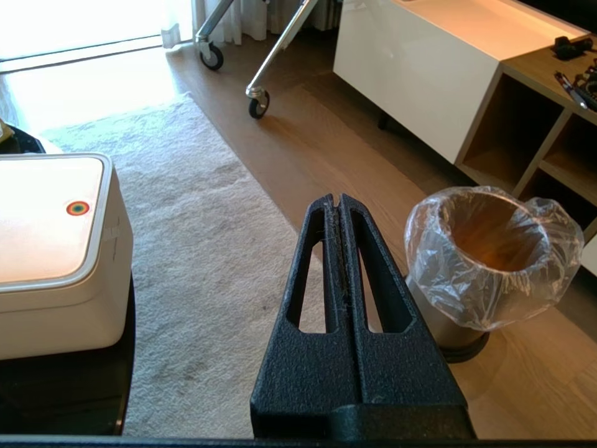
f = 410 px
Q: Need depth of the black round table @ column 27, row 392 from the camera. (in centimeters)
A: 34.3
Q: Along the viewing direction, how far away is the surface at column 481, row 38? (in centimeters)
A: 98.4
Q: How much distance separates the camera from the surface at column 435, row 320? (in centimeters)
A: 81.6
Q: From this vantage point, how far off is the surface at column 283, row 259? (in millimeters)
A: 1014
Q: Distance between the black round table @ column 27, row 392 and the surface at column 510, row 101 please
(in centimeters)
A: 110.4
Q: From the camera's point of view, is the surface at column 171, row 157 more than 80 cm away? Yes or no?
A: yes
